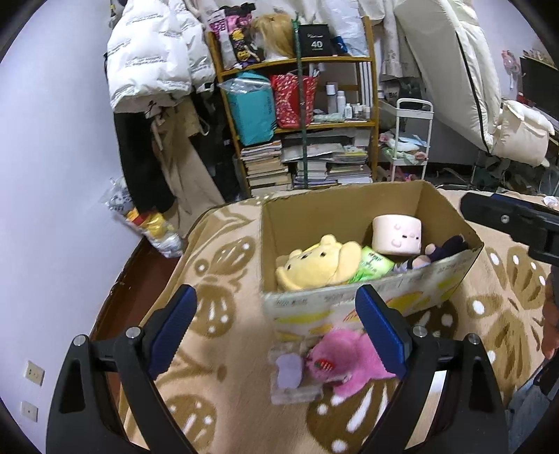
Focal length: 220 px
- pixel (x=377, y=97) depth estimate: 76.8 cm
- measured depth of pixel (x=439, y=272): 16.0 cm
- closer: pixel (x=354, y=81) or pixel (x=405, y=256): Pixel (x=405, y=256)
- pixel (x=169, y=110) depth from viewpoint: 72.7 cm
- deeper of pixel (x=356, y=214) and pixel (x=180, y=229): Pixel (x=180, y=229)
